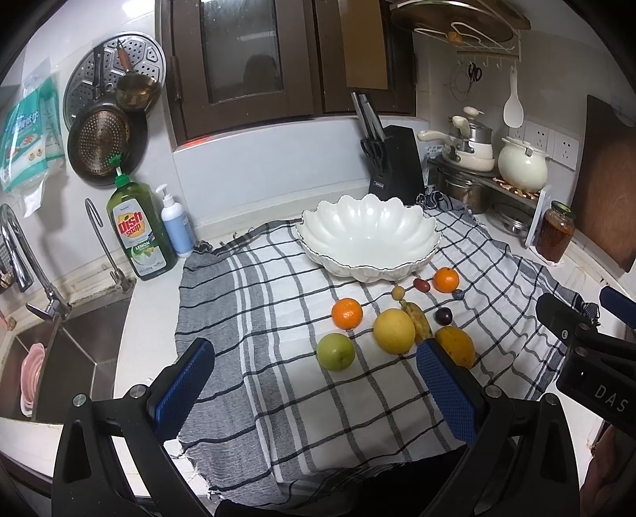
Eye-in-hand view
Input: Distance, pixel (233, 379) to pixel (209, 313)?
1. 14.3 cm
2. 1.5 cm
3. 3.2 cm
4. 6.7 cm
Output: 1
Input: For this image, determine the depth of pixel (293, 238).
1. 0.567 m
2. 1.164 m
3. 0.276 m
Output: 1
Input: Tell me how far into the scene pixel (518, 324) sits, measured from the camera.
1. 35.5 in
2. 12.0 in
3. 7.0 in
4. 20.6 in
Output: 2
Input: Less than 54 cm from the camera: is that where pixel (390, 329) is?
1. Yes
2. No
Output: 1
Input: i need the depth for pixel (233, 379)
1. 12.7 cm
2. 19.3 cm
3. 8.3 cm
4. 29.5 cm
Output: 4
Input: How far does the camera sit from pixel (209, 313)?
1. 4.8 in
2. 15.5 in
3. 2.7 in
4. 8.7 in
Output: 2
